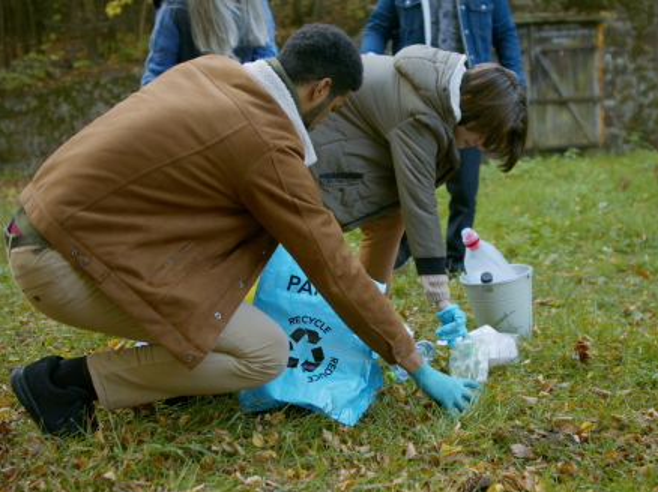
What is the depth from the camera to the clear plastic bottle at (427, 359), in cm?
321.5
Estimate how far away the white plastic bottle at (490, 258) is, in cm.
358.2
